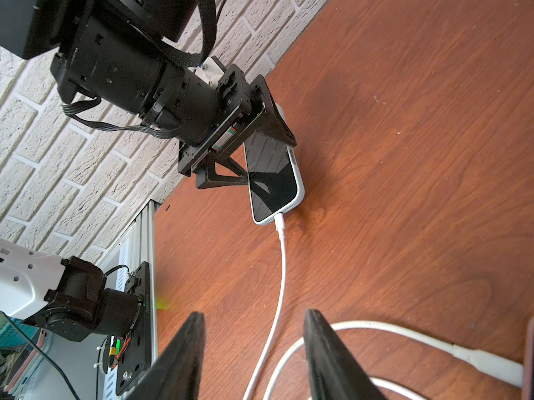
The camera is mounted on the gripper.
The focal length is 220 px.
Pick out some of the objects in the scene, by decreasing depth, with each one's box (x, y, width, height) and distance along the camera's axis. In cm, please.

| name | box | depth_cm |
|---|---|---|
| white charging cable | [243, 213, 43, 187] | 25.6 |
| white charging cable | [263, 321, 261, 79] | 12.5 |

